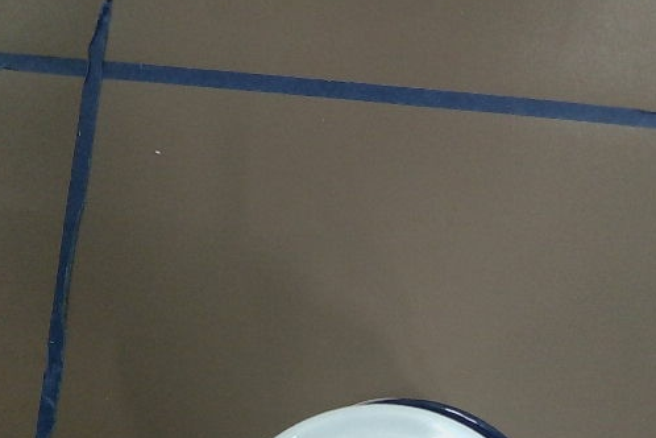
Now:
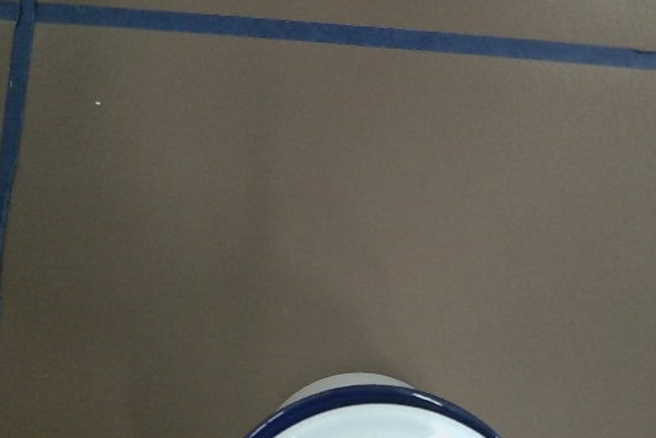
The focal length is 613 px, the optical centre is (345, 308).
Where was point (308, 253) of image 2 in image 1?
[346, 289]
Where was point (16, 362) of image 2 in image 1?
[79, 385]
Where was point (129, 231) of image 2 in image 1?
[185, 267]
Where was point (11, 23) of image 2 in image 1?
[80, 79]
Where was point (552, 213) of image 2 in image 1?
[566, 255]
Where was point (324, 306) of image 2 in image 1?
[360, 337]
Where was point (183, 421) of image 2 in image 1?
out of view
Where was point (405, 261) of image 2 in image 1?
[433, 297]
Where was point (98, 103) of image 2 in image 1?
[157, 152]
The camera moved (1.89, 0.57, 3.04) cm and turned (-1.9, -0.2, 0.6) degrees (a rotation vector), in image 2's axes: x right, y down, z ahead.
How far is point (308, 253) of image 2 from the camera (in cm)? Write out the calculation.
Match in image 1: (346, 289)
Lens distortion: small
Without the rotation = (346, 289) rotated by (1.9, 0.2, -0.6) degrees = (348, 269)
Parallax in x = 348 - 308 = 40 px
Pixels from centre = 348 - 345 = 3 px
Depth = (focal length × move right - pixels from centre × move ahead) / parallax = (613 × 1.89 - 3 × 3.04) / 40 = (1158.57 - 9.12) / 40 = 1149.45 / 40 = 28.7 cm
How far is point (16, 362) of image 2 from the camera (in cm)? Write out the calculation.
Match in image 1: (79, 385)
Lens distortion: small
Without the rotation = (79, 385) rotated by (1.9, 0.2, -0.6) degrees = (83, 367)
Parallax in x = 83 - 16 = 67 px
Pixels from centre = 83 - 345 = -262 px
Depth = (focal length × move right - pixels from centre × move ahead) / parallax = (613 × 1.89 - (-262) × 3.04) / 67 = (1158.57 - (-796.48)) / 67 = 1955.05 / 67 = 29.2 cm
